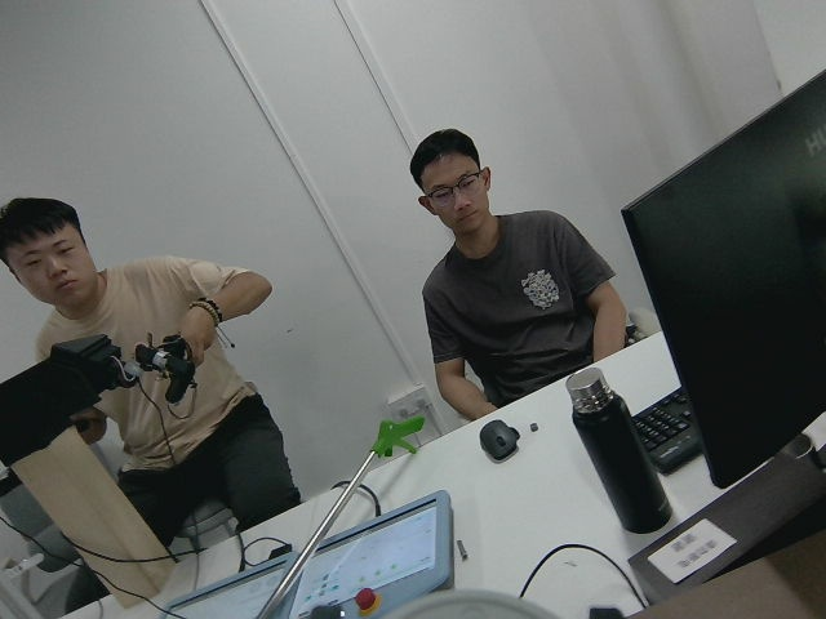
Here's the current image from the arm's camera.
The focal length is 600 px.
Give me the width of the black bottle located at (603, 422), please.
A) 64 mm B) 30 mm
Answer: A)
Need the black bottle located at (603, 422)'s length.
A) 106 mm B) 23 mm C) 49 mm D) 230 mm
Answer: D)
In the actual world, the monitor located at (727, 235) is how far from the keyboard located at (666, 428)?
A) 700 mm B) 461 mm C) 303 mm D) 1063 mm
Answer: B)
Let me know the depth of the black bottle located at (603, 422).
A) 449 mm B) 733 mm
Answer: B)
